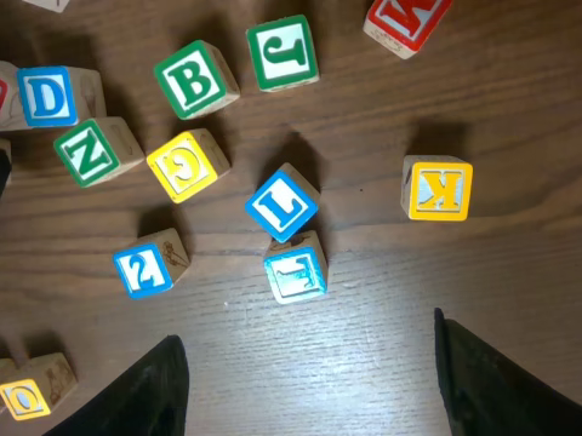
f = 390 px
Reading the photo as a north-up map, which of the yellow block near (188, 162) or the blue block near (146, 276) would you reach first when walking in from its southern edge? -> The blue block
A scanner reads this picture one horizontal line at a time, beginning with the top line. Which of the blue block near (146, 276) or the yellow block near (188, 162) does it reach first? -> The yellow block
